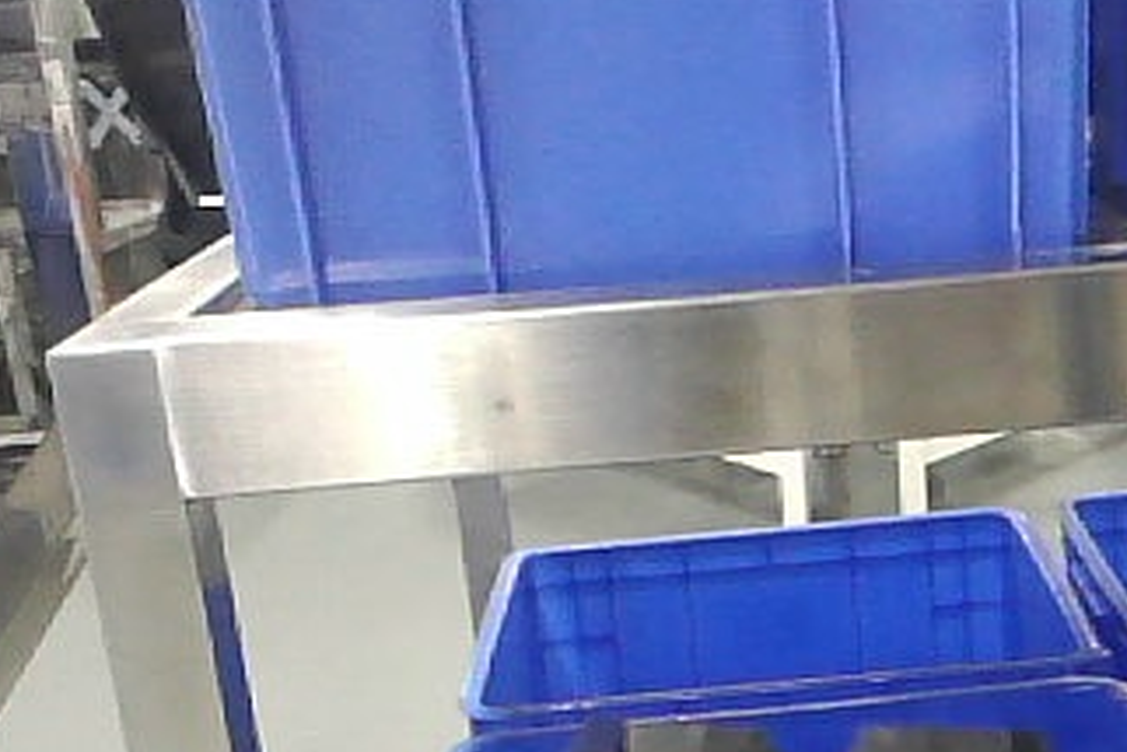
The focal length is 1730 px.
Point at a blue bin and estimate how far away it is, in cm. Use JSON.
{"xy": [680, 624], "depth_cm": 138.6}
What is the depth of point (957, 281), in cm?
60.7
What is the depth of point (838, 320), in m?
0.609
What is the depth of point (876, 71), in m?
0.638
